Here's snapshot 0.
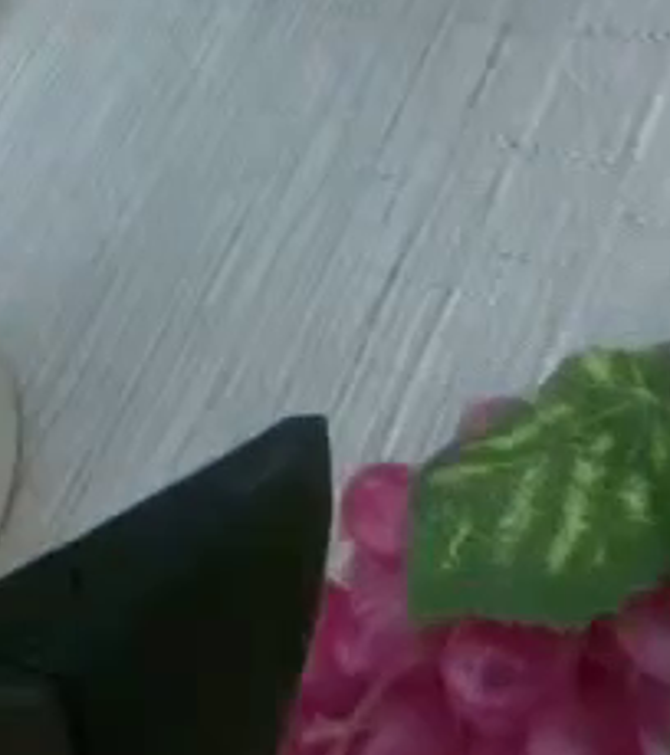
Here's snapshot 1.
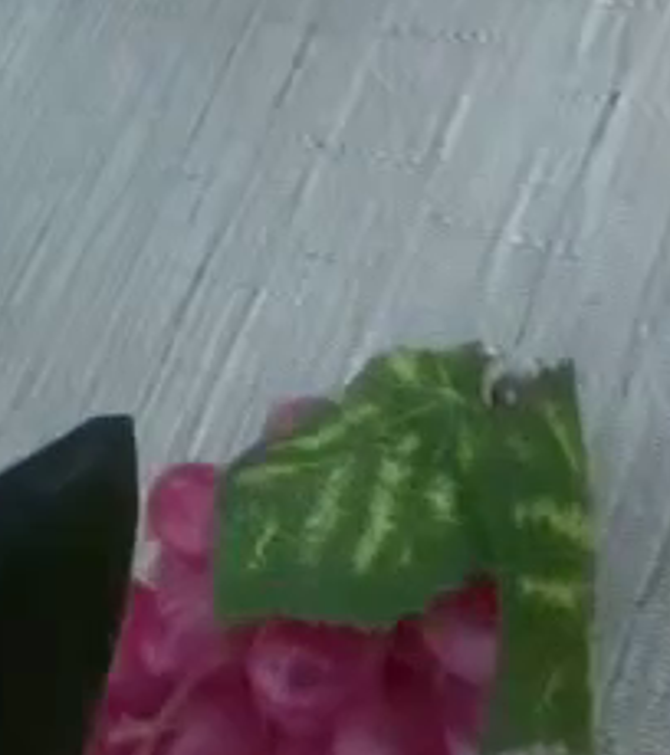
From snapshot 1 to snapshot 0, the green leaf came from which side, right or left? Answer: Left.
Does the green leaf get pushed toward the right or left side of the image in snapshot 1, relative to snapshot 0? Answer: Left.
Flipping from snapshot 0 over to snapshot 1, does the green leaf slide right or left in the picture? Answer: Left.
